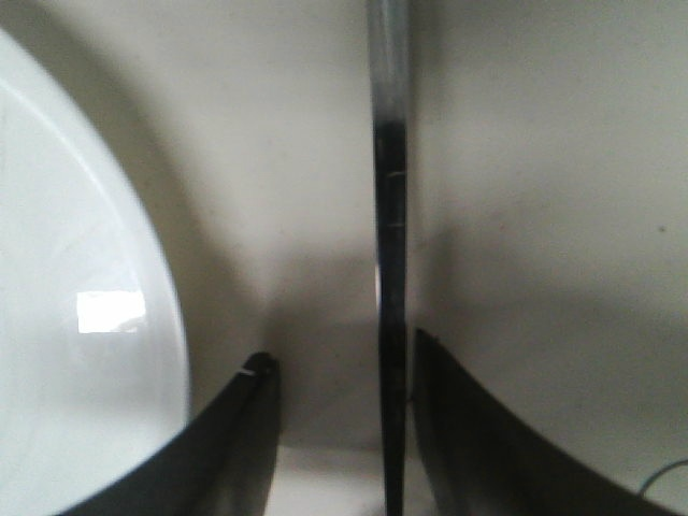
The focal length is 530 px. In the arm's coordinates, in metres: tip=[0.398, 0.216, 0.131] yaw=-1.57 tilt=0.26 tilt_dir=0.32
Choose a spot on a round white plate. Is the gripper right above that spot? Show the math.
Round white plate: at (94, 368)
Spot straight below the gripper: (356, 377)
Error right in the image ≈ -0.059 m
Error up in the image ≈ 0.006 m
Image right, in the arm's axes = (cos(yaw), sin(yaw)) = (cos(-1.57), sin(-1.57)) = (0.001, -1.000)
Image up, in the arm's axes = (-sin(yaw), cos(yaw)) = (1.000, 0.001)
Move = error right * image right + error up * image up = -0.059 * (0.001, -1.000) + 0.006 * (1.000, 0.001) = (0.006, 0.059) m
Target = tip + move = (0.398, 0.216) + (0.006, 0.059) = (0.404, 0.275) m
Distance to move = sqrt(0.006^2 + 0.059^2) = 0.059 m
Lined up (within 0.02 m)? 0.059 >= 0.02, so no
